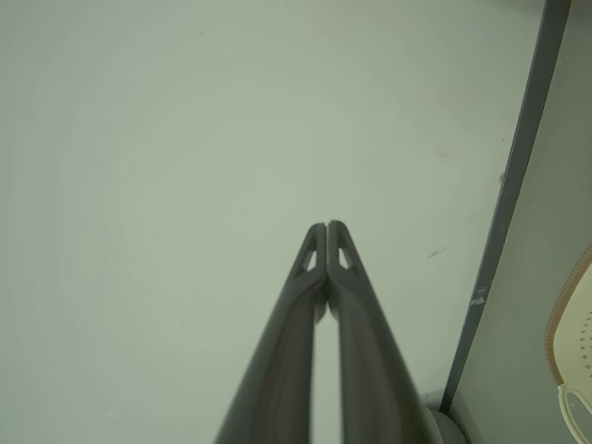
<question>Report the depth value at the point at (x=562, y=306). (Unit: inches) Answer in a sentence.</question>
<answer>The depth of the point at (x=562, y=306) is 14.8 inches.</answer>
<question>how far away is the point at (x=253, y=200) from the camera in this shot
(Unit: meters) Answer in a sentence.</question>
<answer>The point at (x=253, y=200) lies at roughly 0.604 meters from the camera.</answer>
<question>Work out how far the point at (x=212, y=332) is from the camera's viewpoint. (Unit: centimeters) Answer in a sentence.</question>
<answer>From the viewpoint of this photo, the point at (x=212, y=332) is 81.0 centimeters away.</answer>
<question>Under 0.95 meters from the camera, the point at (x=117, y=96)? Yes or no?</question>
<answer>yes</answer>
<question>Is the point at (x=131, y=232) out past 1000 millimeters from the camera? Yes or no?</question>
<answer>no</answer>
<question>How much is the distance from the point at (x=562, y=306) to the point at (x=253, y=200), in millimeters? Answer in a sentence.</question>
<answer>A string stretched from the point at (x=562, y=306) to the point at (x=253, y=200) would measure 509 millimeters.</answer>
